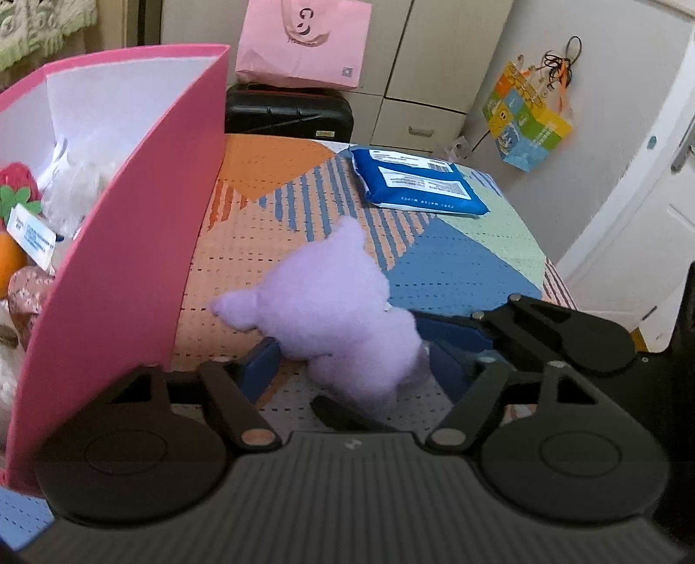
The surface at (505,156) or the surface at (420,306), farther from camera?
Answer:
The surface at (505,156)
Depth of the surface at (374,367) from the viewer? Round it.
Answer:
About 15 cm
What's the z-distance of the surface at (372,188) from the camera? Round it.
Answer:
About 27 cm
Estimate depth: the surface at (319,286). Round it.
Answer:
About 16 cm
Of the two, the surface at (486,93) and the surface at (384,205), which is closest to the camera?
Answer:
The surface at (384,205)
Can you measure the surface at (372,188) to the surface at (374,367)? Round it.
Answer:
About 16 cm
